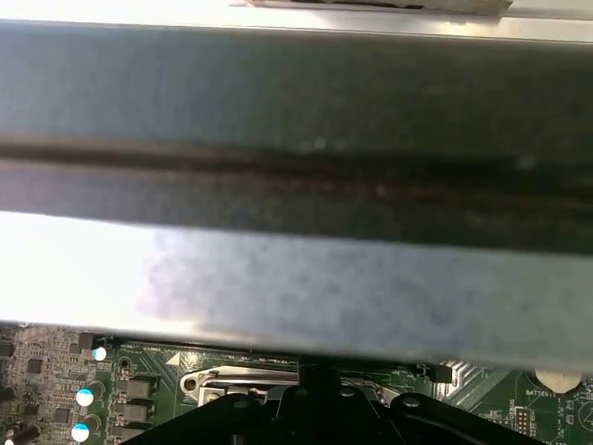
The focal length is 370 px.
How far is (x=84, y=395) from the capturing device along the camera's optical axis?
6.39 inches

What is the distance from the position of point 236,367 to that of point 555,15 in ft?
0.812

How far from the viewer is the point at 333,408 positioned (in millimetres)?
104

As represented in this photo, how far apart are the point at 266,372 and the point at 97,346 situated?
0.078 metres

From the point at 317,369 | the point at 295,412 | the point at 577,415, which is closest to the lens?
the point at 295,412

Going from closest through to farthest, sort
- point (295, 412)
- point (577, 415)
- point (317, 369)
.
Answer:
point (295, 412), point (317, 369), point (577, 415)

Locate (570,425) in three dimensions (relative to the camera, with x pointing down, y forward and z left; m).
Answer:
(0.088, 0.161, -0.122)

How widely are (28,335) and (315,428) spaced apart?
158 mm

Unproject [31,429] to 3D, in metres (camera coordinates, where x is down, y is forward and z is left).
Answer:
(0.093, 0.168, 0.121)

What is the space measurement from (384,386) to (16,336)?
17.6cm

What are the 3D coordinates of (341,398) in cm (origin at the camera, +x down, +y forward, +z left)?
(5.0, 10.8, -1.4)

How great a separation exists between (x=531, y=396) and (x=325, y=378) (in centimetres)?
10.4

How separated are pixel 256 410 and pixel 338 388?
0.029 metres

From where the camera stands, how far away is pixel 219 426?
91 mm

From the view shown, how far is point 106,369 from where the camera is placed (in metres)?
0.171

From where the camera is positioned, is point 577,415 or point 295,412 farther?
point 577,415

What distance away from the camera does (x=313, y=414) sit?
3.88 inches

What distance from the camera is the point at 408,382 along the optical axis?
0.164 m

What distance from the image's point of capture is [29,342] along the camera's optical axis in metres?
0.174

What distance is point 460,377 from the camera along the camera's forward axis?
6.42 inches

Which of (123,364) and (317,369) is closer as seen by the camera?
(317,369)

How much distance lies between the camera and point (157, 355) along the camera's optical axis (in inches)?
6.73
